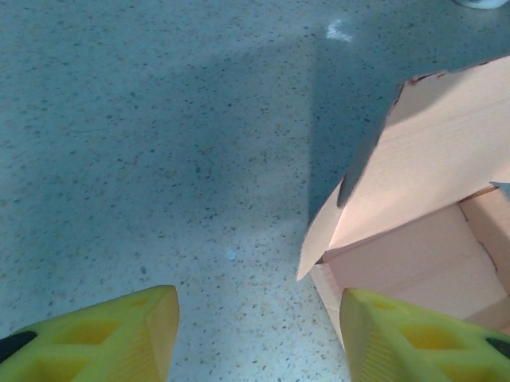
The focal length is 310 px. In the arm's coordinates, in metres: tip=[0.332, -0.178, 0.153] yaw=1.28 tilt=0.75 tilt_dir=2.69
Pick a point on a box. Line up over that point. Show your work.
Box: at (411, 228)
Going straight down, the gripper lands at: (232, 287)
Gap right in the picture: about 0.147 m
Gap up in the picture: about 0.046 m
Picture right, in the arm's axes = (cos(yaw), sin(yaw)) = (cos(1.28), sin(1.28)) = (0.287, 0.958)
Picture up, in the arm's axes = (-sin(yaw), cos(yaw)) = (-0.958, 0.287)
Move = gap right * picture right + gap up * picture up = 0.147 * (0.287, 0.958) + 0.046 * (-0.958, 0.287) = (-0.002, 0.154) m
New position = tip + move = (0.332, -0.178) + (-0.002, 0.154) = (0.330, -0.024) m
Length of the move = sqrt((-0.002)^2 + 0.154^2) = 0.154 m
Already lined up (within 0.02 m)? 0.154 >= 0.02, so no
